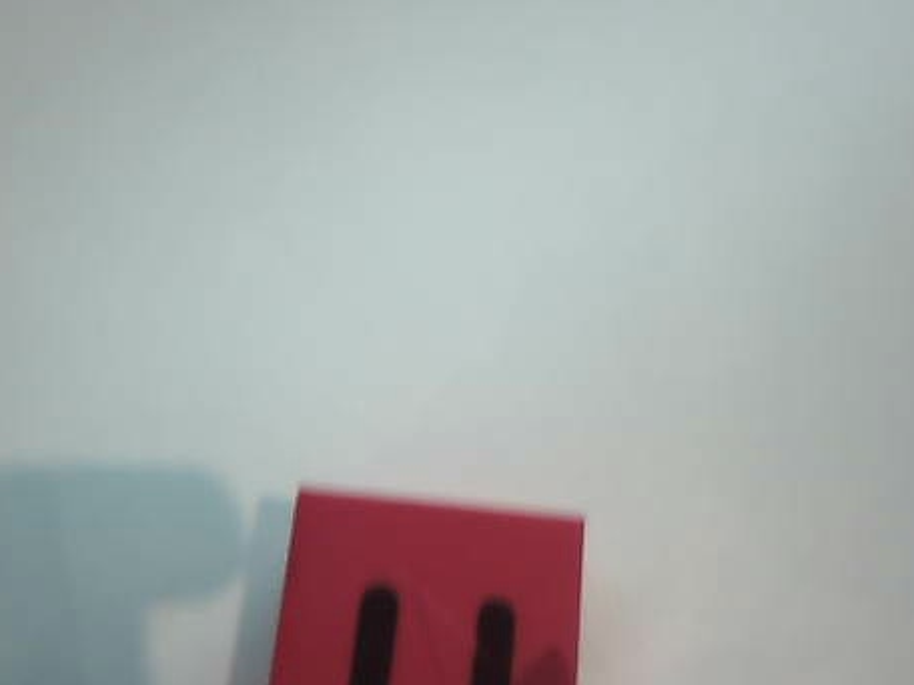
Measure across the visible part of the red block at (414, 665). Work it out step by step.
True span ≈ 4.9 cm
Endpoints: (276, 652), (573, 682)
Span in pixels = sqrt((573 - 276)^2 + (682 - 652)^2) = 299 px
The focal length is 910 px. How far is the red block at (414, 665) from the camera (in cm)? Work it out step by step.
Depth = focal length * true span / span in pixels = 910 * 4.9 / 299 = 14.9 cm
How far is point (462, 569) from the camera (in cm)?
15.4
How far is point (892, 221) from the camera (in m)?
0.236
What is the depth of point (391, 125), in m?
0.232
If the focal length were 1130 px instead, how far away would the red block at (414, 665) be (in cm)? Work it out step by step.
Depth = focal length * true span / span in pixels = 1130 * 4.9 / 299 = 18.5 cm
